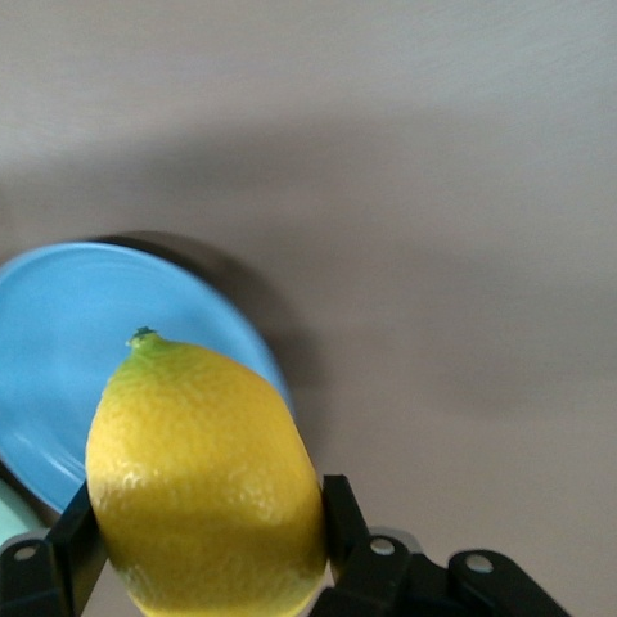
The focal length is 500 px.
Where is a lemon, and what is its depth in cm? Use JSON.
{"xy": [206, 501], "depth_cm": 12.2}
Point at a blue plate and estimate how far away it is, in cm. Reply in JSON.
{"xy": [55, 315], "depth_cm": 29.9}
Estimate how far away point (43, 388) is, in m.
0.320
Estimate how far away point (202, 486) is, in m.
0.123
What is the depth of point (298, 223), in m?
0.250
